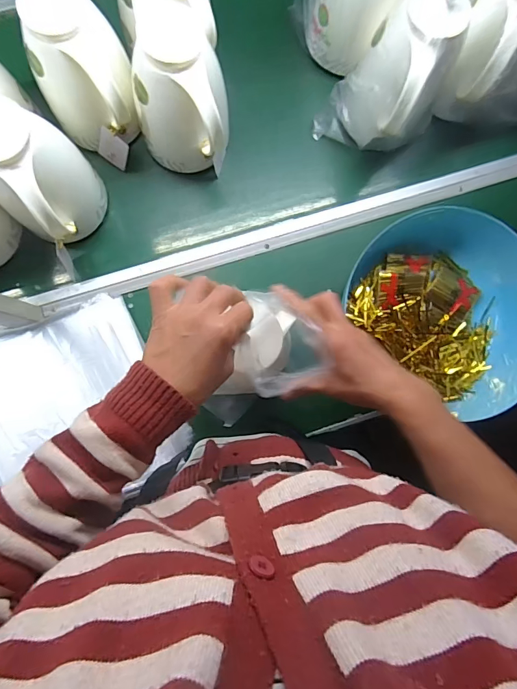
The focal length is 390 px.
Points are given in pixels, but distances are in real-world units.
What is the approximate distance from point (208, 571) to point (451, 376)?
608mm

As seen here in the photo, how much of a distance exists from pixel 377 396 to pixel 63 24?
0.61 m

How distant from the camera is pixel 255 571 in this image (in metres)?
0.24

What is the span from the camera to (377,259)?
727 mm

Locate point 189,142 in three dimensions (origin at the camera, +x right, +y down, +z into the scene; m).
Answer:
(-0.113, -0.333, 0.647)

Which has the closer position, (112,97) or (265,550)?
(265,550)

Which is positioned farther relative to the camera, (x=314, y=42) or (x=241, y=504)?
(x=314, y=42)

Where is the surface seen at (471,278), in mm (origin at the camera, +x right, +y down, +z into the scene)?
(395, -123, 742)

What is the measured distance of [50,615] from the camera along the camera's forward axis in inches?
9.04

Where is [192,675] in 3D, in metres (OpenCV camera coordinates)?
(-0.029, 0.143, 0.169)

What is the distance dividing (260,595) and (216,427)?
474 millimetres

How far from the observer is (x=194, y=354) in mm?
340

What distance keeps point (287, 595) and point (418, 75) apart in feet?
2.19

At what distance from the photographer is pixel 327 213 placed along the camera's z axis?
750 mm

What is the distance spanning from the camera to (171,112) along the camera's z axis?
1.949 ft

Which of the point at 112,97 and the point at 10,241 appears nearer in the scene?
the point at 112,97

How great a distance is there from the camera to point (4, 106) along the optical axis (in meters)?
0.50

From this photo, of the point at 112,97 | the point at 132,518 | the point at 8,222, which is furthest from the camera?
the point at 8,222

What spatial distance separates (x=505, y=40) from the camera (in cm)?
59.3

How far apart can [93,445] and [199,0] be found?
2.120 feet

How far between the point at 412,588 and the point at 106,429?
240 millimetres

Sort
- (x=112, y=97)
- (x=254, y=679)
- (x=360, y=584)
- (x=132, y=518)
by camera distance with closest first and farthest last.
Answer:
(x=254, y=679)
(x=360, y=584)
(x=132, y=518)
(x=112, y=97)

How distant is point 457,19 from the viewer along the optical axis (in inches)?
21.66
